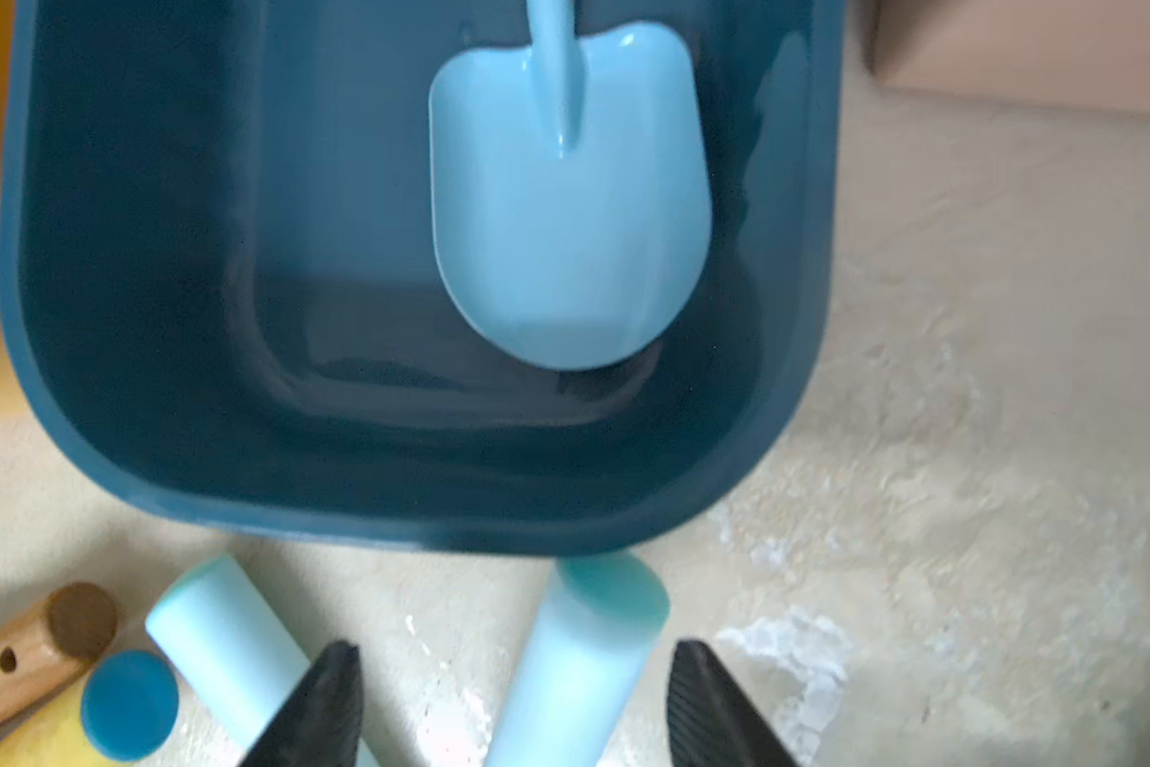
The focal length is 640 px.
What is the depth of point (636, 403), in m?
0.170
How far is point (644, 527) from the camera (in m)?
0.114
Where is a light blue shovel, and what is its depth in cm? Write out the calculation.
Pixel: (565, 126)
Endpoints: (439, 70), (691, 61)
Apparent span = sqrt((691 - 439)^2 + (70 - 61)^2) = 252 px
Actual span ≈ 6.6 cm
Distance = focal length * actual span / apparent span = 640 * 6.6 / 252 = 16.8 cm
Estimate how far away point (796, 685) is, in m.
0.170
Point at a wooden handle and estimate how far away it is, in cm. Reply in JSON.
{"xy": [33, 657], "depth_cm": 16.6}
